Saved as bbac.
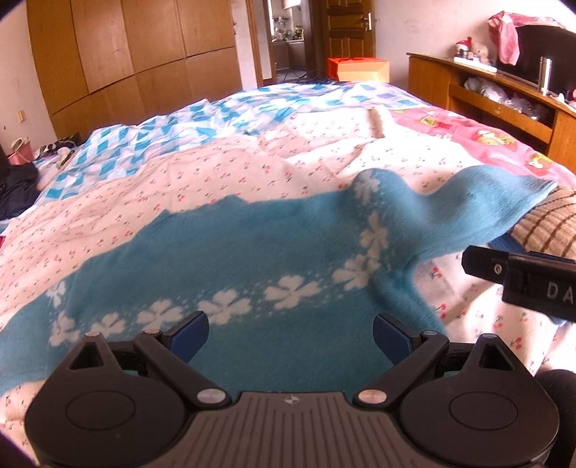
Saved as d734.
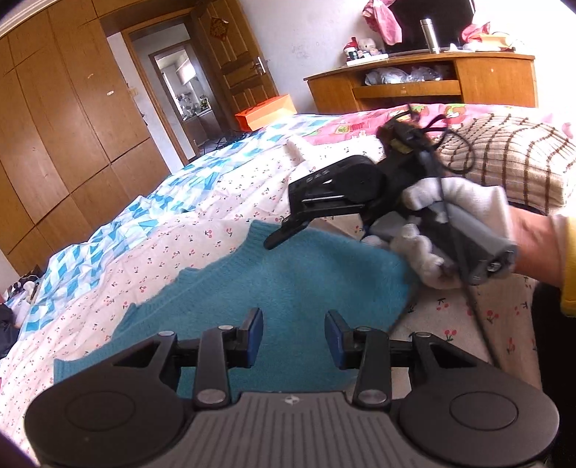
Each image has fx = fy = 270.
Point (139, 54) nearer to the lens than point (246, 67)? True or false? false
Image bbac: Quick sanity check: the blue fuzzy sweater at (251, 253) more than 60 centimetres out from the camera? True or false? false
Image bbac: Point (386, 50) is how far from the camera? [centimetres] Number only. 188.5
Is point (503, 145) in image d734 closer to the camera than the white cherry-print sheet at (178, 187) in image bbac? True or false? true
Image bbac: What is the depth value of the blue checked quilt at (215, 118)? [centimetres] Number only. 79.2
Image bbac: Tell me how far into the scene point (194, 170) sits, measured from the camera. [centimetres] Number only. 49.0
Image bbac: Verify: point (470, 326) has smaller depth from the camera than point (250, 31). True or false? true
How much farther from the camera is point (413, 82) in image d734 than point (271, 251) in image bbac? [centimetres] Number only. 69.0
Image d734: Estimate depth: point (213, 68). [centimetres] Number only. 264.4
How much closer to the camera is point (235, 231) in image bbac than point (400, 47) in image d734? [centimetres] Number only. 85.0
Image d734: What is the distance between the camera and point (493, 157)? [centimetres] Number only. 22.5
